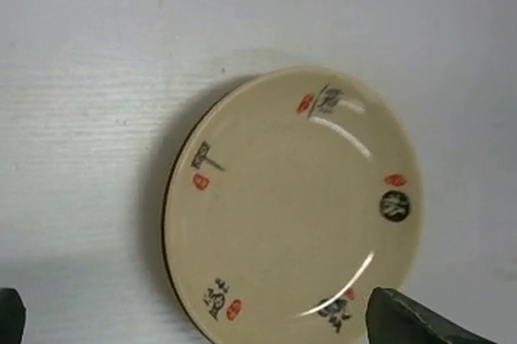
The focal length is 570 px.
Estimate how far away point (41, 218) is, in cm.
24.7
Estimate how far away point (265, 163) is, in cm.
28.1
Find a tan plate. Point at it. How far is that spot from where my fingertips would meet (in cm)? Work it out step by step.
Where the fingertips would meet: at (190, 301), depth ≈ 14.9 cm
Tan plate: at (292, 208), depth ≈ 29.1 cm
Ahead = object depth - fingertip depth = 29.1 - 14.9 = 14.2 cm
Right of the fingertips ≈ 4.6 cm
Down from the fingertips ≈ -3.1 cm
Straight-line distance = sqrt(ahead^2 + right^2 + down^2) = sqrt(14.2^2 + 4.6^2 + (-3.1)^2) = 15.2 cm
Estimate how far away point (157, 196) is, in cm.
26.8
